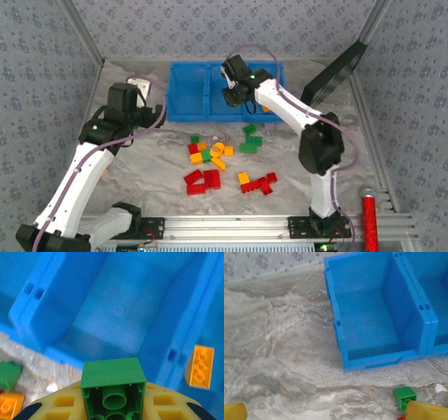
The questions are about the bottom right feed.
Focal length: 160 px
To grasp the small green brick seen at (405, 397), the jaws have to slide right.
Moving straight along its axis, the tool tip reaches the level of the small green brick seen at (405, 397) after 16.0 cm.
